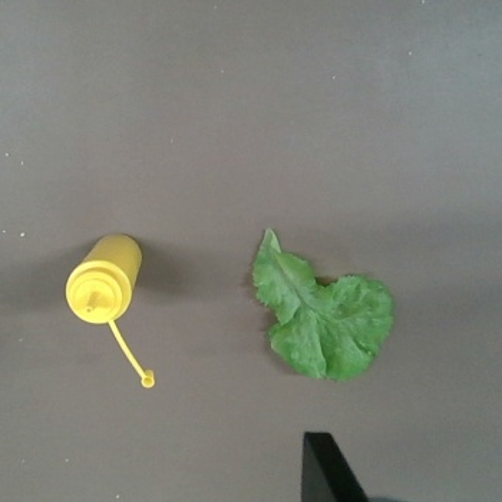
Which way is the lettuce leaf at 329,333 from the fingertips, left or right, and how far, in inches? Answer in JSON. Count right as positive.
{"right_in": 6.3}
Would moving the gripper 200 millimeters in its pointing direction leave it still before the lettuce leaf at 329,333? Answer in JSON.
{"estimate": true}
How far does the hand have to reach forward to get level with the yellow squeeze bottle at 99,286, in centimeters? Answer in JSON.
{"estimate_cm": 23.1}
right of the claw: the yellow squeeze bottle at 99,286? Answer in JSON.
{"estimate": false}
